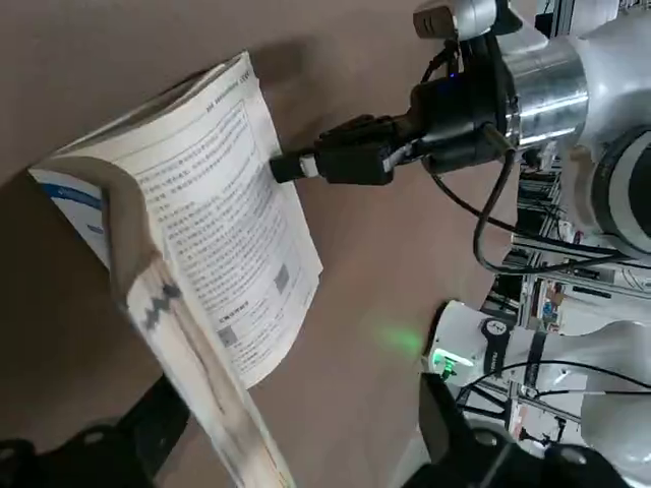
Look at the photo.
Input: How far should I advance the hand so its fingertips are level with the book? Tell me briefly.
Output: 9.7 cm forward.
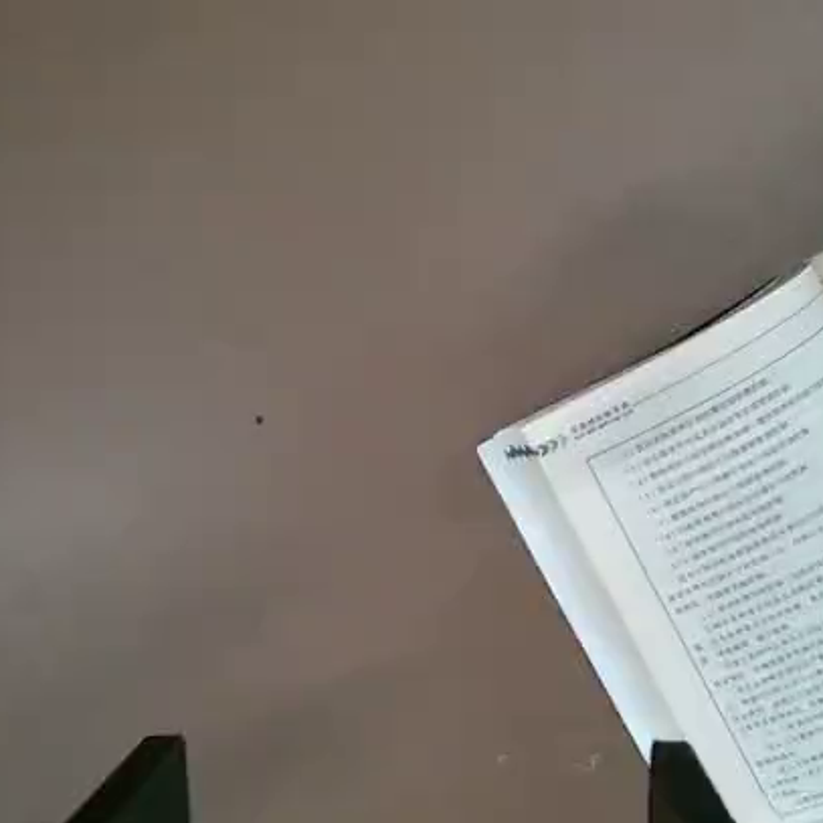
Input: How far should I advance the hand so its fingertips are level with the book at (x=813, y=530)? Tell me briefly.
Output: 17.2 cm forward.
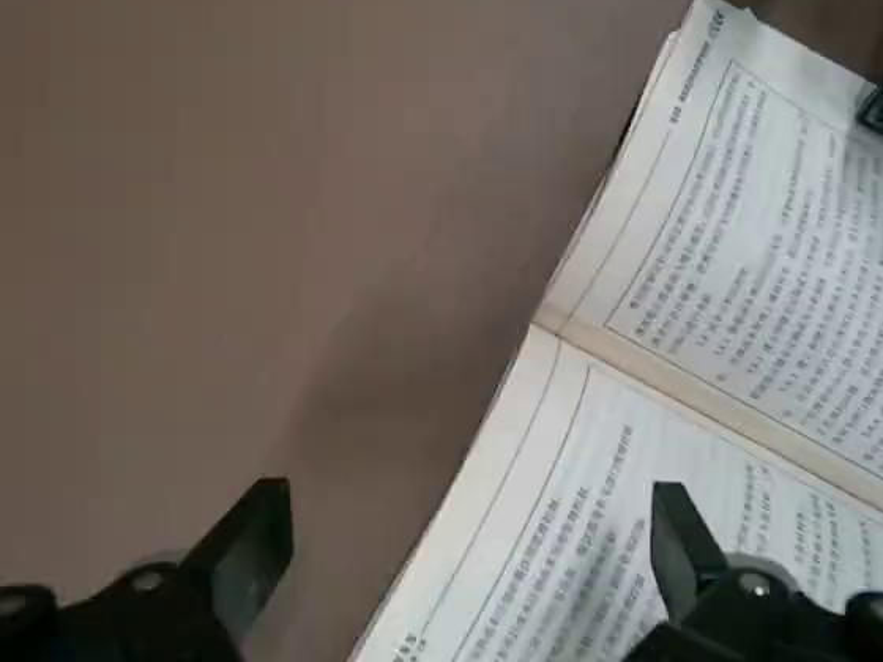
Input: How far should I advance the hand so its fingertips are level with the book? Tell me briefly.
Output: 6.3 cm forward.
